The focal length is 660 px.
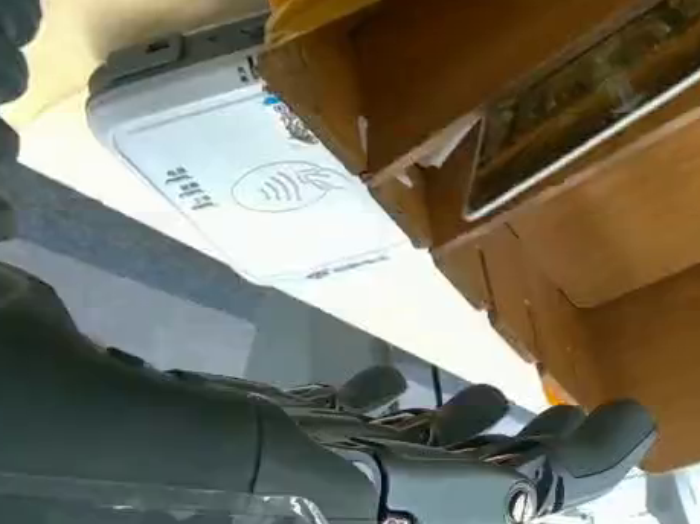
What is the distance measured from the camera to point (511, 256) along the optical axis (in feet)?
0.657

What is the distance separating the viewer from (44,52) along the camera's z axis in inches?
8.23

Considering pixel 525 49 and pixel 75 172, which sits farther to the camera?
pixel 75 172

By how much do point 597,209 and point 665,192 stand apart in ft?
0.069

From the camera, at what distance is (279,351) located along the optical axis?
1.293 metres

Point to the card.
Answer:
(638, 69)

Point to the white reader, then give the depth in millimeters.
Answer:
(252, 182), 231 millimeters

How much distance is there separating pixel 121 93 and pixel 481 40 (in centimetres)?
11.2

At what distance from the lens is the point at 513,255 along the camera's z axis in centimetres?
20.2

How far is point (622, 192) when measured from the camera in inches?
7.46

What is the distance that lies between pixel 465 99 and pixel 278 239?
14.0 cm

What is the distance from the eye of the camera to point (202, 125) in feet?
0.678

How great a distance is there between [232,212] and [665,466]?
0.558 feet

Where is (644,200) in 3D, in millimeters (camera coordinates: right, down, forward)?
(90, -19, 190)

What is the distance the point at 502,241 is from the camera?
7.84 inches

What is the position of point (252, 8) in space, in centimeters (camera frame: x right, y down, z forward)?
(-2.8, -7.4, 20.0)

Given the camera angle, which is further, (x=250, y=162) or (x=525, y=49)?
(x=250, y=162)

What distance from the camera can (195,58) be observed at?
7.73 inches
